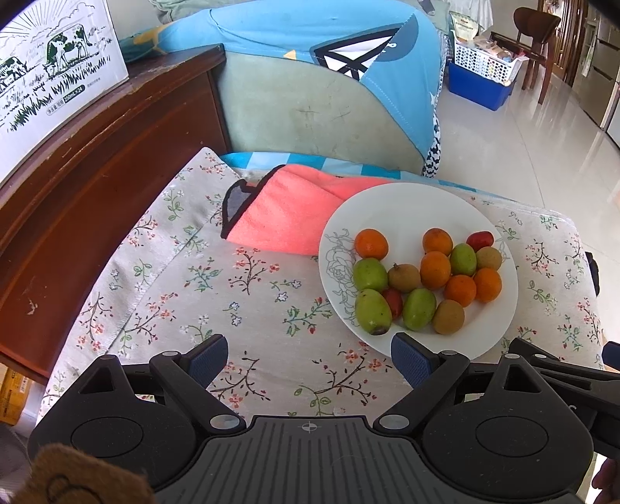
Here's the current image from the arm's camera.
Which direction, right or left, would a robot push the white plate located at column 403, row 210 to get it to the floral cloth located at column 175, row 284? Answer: left
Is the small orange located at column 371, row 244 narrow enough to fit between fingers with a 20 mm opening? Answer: no
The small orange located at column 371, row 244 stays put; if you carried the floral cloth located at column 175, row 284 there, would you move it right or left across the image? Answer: right
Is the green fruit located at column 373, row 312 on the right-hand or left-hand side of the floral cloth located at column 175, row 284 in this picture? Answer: right
